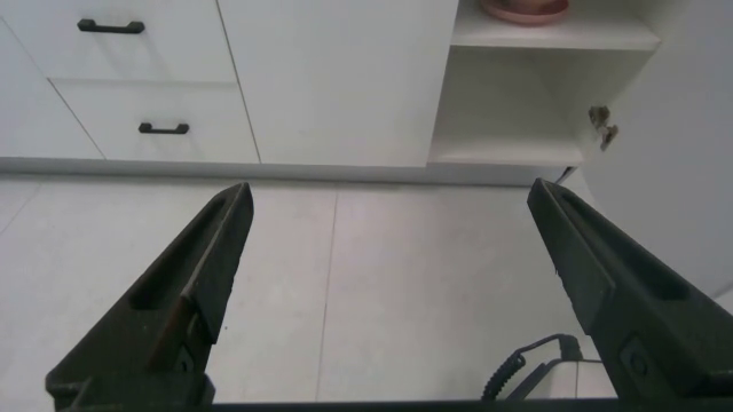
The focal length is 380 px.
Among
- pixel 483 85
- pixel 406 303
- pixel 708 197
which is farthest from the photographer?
pixel 483 85

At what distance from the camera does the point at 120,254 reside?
83.6 cm

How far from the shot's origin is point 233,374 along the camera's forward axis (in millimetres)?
690

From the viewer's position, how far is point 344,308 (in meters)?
0.78

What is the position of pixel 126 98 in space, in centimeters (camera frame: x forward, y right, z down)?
(74.8, -48.0, -23.0)

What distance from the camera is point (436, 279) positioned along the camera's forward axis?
0.82 meters

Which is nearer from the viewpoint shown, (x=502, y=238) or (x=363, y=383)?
(x=363, y=383)

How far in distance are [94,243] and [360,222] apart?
61.8 centimetres

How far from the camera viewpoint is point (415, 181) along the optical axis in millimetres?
985

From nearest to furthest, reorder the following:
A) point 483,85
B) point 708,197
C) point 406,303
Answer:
point 708,197 → point 406,303 → point 483,85

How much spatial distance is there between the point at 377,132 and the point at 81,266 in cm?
71.4

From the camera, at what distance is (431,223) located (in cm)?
91.5

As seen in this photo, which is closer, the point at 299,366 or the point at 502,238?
the point at 299,366

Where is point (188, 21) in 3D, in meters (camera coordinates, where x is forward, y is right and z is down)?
(0.626, -0.297, -0.324)

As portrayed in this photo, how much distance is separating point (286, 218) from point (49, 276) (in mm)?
520

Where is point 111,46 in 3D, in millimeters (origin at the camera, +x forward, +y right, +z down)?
(663, -453, -299)

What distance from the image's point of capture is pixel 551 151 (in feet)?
2.94

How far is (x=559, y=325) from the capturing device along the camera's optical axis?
0.76 m

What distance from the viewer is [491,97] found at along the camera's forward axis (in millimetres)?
1023

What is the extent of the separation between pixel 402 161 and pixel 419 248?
0.677 feet

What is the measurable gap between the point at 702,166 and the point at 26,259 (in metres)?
1.33

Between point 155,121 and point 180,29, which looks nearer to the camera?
point 180,29

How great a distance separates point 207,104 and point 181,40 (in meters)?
0.13
